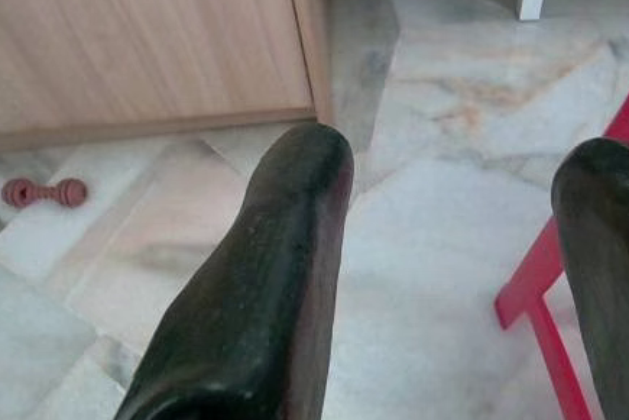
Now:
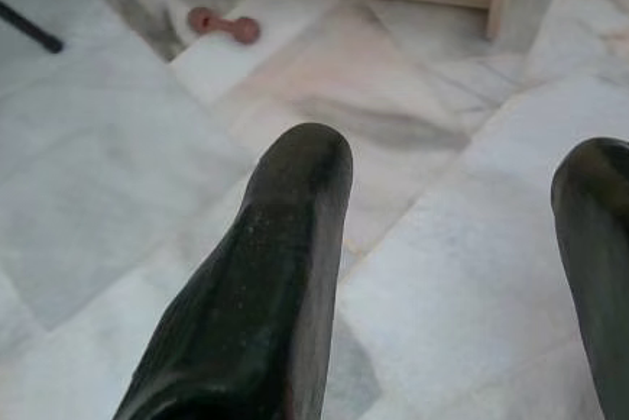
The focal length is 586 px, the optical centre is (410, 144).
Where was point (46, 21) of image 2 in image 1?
out of view
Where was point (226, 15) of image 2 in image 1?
[48, 181]
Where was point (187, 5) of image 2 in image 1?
[1, 180]
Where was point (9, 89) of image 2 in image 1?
out of view
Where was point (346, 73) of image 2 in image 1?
[186, 212]
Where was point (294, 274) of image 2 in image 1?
on the gripper
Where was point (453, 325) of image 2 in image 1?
out of view
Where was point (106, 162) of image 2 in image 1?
out of view
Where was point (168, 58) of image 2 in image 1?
out of view
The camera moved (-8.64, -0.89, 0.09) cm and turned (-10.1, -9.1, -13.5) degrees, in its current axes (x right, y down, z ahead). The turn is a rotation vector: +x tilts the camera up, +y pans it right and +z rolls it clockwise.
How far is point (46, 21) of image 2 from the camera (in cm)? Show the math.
Match in image 1: out of view, so can't triangulate
Depth ≈ 93.0 cm
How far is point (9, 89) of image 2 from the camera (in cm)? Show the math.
Match in image 1: out of view, so can't triangulate
Depth ≈ 87.1 cm
